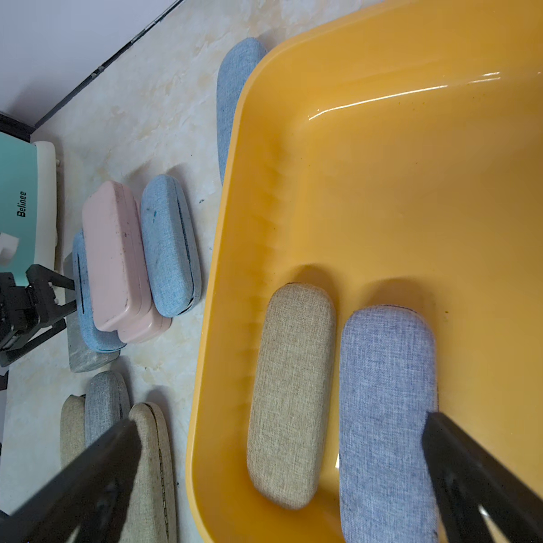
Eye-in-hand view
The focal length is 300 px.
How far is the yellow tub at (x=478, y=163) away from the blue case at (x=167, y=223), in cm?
29.9 centimetres

